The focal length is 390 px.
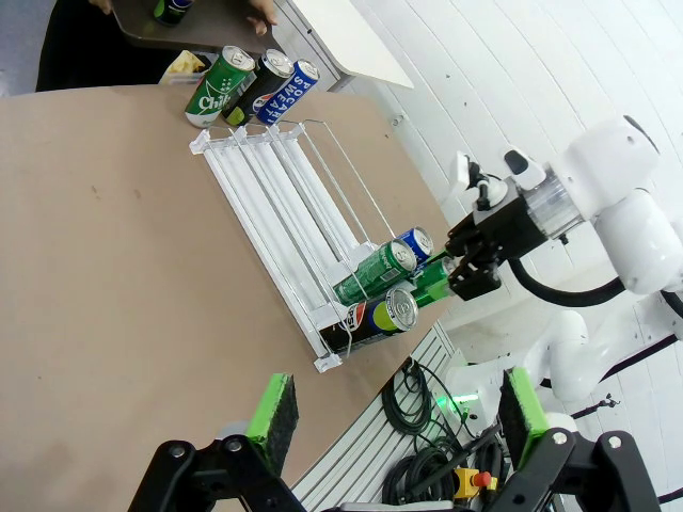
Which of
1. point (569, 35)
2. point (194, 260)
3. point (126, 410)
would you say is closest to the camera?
point (126, 410)

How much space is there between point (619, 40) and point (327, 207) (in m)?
1.71

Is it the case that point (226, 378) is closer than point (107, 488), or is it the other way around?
point (107, 488)

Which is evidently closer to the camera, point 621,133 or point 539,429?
point 539,429

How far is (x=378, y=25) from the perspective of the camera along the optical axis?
186.1 centimetres

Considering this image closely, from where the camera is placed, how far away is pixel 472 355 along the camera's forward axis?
2.16 m

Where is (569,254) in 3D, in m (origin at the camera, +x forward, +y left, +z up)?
(1.730, -1.159, 0.032)

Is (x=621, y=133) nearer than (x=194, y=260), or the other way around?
(x=621, y=133)

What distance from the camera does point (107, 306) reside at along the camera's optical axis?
349 millimetres

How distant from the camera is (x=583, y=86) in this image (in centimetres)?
143.0

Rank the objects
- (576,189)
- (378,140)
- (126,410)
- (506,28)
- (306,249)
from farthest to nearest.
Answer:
(506,28) → (378,140) → (306,249) → (576,189) → (126,410)

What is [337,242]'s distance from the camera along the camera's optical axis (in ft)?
2.15

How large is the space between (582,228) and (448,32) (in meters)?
1.20

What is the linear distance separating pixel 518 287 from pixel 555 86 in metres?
1.05

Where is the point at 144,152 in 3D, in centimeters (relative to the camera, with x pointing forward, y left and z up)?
(45.4, 26.0, 14.4)

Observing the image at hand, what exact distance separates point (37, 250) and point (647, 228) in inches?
25.84

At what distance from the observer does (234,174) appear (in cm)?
54.7

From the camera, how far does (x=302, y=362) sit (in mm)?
509

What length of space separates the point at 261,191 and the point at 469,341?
6.219 ft

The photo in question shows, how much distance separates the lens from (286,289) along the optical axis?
1.730ft

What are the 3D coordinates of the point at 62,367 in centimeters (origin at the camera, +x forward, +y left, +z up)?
(29.0, 26.5, -10.2)

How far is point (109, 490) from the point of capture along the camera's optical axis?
0.27 meters

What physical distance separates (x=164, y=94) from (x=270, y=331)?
1.284 feet
